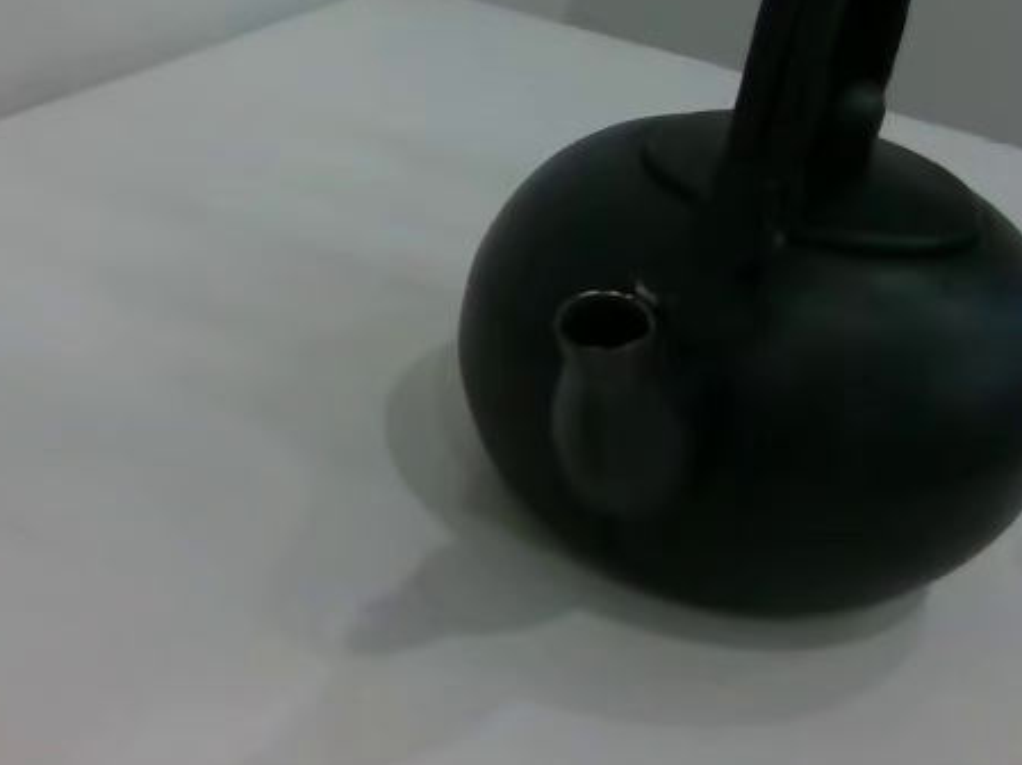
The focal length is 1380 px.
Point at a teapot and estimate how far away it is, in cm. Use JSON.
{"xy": [765, 358], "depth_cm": 26.2}
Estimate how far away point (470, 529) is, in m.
0.320
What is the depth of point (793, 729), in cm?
27.7
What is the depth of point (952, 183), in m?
0.300
